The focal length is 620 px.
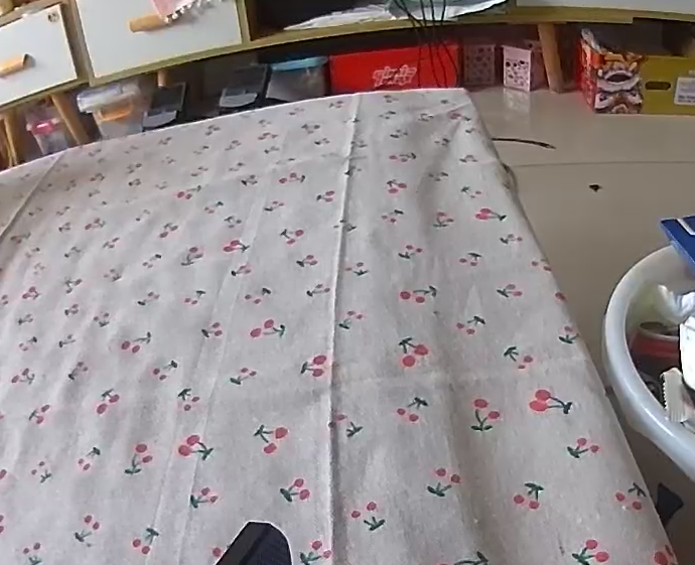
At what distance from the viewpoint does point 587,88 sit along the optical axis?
1.205 metres

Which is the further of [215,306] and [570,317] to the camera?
[215,306]

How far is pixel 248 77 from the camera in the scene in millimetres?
1261

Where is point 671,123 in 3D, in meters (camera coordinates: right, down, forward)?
(0.638, -0.346, 1.117)

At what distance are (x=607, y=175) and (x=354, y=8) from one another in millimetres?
639

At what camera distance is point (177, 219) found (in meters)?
0.425

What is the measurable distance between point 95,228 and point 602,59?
1038 mm

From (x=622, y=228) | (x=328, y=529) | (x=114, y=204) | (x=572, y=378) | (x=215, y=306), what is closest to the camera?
(x=328, y=529)

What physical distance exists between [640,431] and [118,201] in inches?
15.85

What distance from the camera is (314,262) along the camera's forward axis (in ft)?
1.158

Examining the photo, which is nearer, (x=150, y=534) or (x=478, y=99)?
(x=150, y=534)

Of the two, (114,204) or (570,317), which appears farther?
(114,204)

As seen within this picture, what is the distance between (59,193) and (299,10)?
2.922 feet

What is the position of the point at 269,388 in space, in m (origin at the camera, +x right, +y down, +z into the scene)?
(-0.037, 0.047, 0.282)

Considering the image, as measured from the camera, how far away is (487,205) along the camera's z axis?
379mm

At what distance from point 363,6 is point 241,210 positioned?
3.188 feet

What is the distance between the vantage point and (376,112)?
49.8cm

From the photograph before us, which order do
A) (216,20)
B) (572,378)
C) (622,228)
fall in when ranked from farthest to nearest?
(216,20) > (622,228) > (572,378)

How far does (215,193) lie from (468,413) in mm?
264

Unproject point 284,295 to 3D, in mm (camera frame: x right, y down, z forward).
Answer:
(-34, 7, 335)

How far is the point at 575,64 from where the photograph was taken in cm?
123.8

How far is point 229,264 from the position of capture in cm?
36.8

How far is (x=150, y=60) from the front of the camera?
49.26 inches
